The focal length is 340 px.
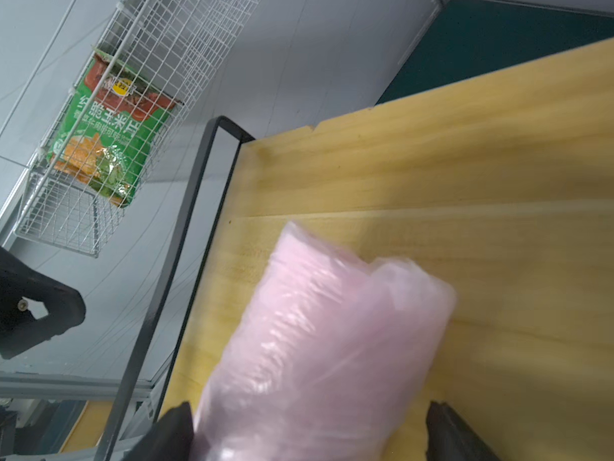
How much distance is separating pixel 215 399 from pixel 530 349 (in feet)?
0.28

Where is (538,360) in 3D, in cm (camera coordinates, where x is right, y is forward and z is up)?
(6.4, 9.4, -3.3)

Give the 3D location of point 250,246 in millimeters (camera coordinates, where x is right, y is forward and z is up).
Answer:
(-32, 194, -9)

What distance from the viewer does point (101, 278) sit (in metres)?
0.62

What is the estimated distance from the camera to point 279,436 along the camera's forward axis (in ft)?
0.25

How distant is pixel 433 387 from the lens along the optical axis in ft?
0.35

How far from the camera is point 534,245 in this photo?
0.343ft

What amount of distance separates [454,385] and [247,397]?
6.5 cm

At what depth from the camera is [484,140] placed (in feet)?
0.41

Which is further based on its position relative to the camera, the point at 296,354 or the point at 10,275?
the point at 10,275

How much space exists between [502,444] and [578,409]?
0.066 feet

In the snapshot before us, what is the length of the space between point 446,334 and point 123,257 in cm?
64.3

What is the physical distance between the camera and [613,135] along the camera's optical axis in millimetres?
102

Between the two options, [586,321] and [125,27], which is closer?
[586,321]

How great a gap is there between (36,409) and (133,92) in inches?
25.95

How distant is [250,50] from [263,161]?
400 mm

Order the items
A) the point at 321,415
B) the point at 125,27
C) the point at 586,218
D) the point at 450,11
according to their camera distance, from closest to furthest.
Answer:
the point at 321,415 → the point at 586,218 → the point at 125,27 → the point at 450,11

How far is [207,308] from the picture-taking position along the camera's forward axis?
203mm

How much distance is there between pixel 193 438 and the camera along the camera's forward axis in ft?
0.28

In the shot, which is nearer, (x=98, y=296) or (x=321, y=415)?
(x=321, y=415)

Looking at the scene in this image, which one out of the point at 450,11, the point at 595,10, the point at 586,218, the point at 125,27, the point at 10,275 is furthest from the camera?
the point at 450,11

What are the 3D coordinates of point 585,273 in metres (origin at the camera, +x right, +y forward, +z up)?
(0.076, 0.094, -0.011)

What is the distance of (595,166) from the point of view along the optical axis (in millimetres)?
102
